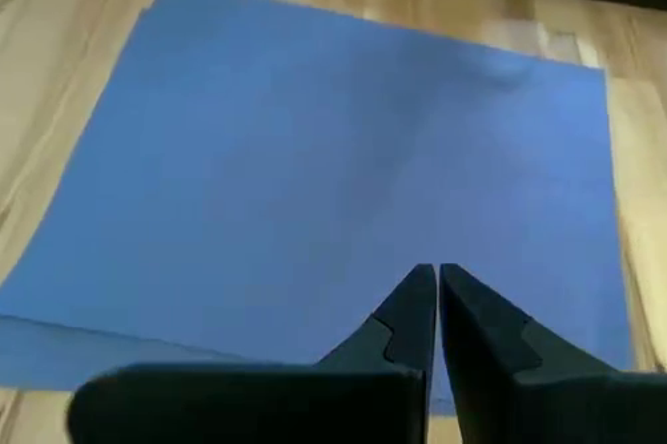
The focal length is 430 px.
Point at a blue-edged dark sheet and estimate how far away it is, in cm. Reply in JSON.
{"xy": [321, 149], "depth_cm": 23.6}
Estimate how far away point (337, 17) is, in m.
0.28
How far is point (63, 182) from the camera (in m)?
0.21
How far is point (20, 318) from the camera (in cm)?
18.3
